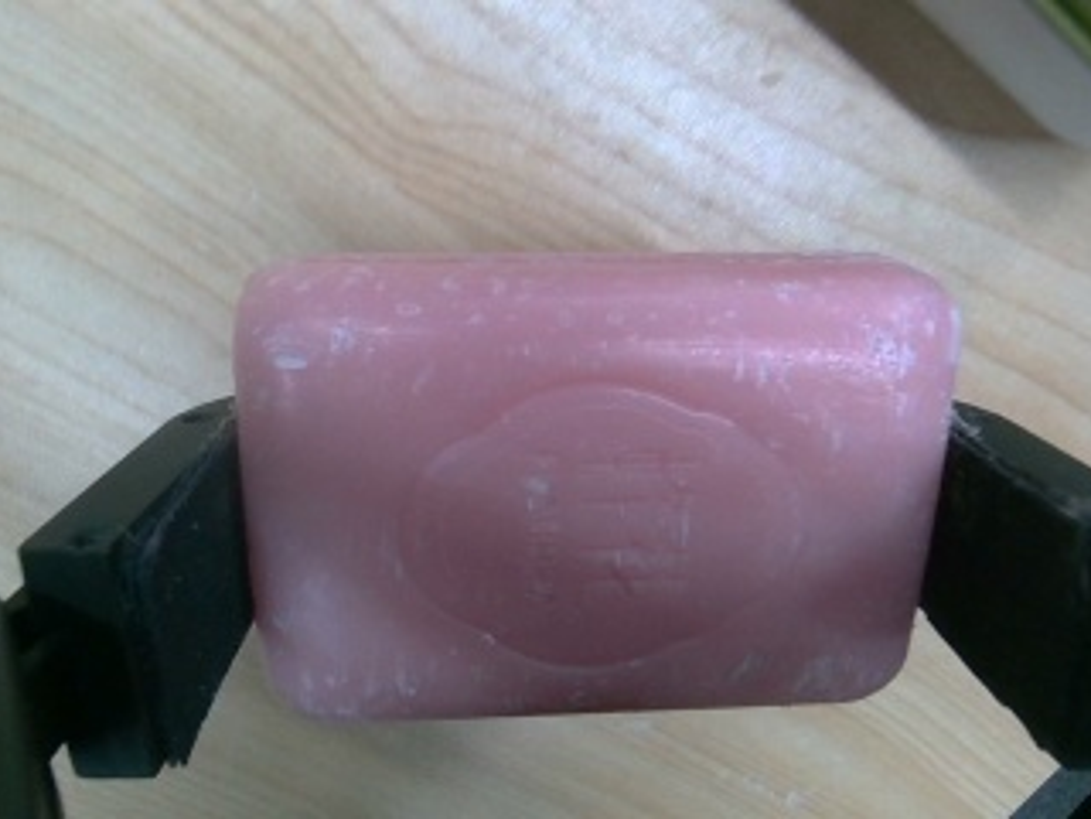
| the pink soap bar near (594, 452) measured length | 6.8 cm. |
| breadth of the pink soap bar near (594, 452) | 4.6 cm. |
